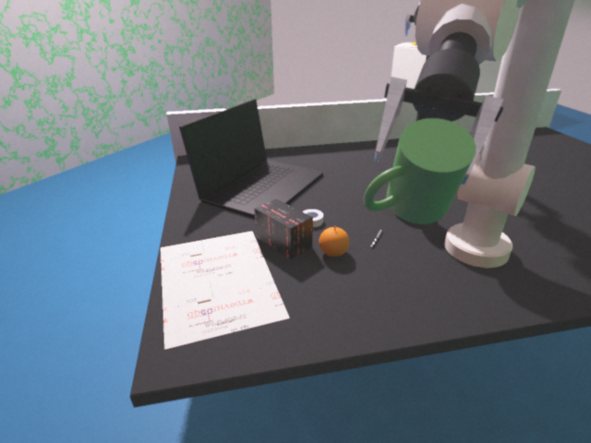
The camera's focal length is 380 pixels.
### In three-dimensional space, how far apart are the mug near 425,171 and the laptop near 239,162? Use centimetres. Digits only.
86.5

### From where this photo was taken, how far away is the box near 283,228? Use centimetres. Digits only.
77.8

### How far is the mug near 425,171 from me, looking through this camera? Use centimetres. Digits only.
33.3

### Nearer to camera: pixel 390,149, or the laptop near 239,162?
laptop near 239,162

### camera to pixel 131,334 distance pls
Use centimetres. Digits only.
175.1

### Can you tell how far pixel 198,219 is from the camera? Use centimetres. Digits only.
95.1

